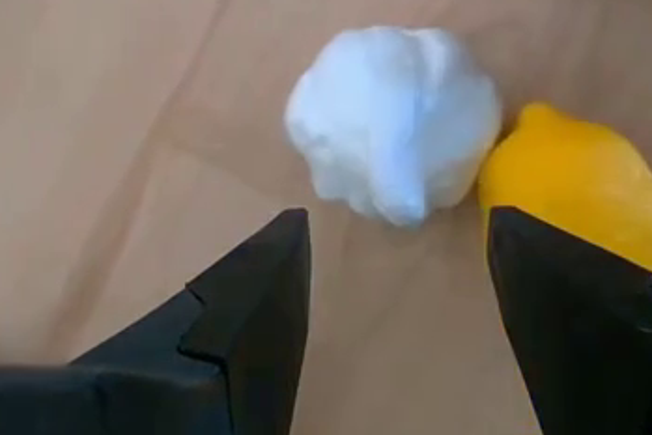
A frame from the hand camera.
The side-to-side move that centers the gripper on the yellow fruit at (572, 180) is 0.047 m right.
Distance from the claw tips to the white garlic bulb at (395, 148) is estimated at 0.041 m.
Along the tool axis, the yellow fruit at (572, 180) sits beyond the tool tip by 0.040 m.
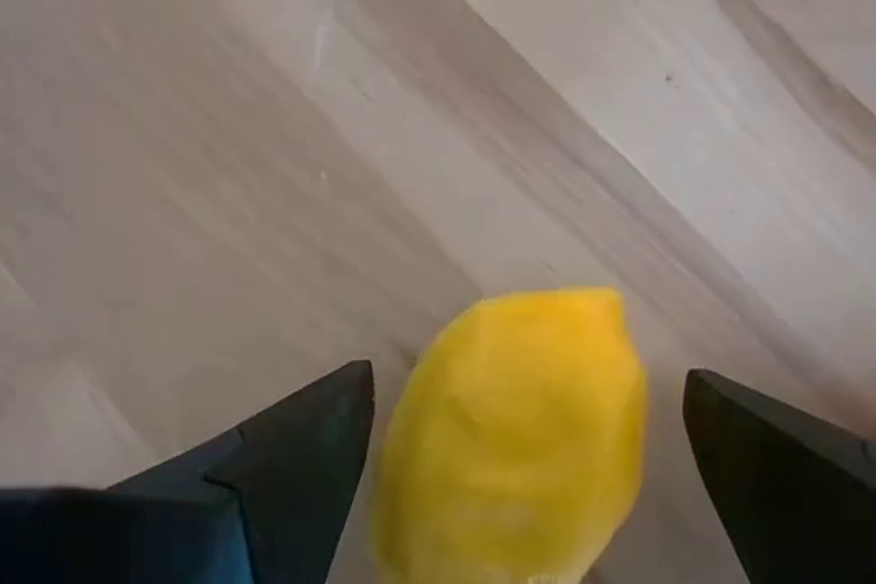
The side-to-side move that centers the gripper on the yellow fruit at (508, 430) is 0.007 m left.
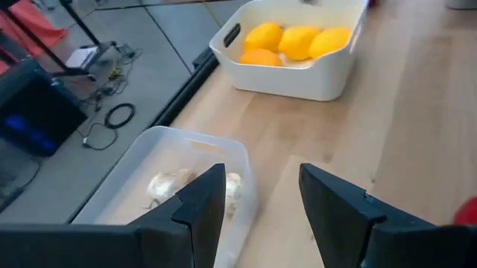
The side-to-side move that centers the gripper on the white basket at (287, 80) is 0.051 m right.
